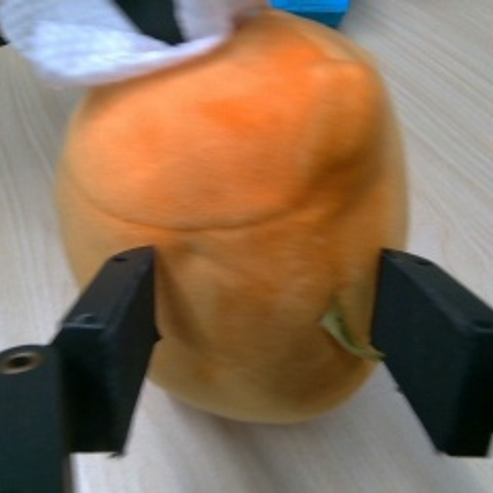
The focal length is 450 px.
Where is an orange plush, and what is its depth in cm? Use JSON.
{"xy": [233, 163], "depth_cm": 11.0}
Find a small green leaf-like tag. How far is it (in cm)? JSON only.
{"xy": [331, 323], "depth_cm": 10.7}
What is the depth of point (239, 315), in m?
0.121
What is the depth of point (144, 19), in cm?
12.3
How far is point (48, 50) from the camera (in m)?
0.131
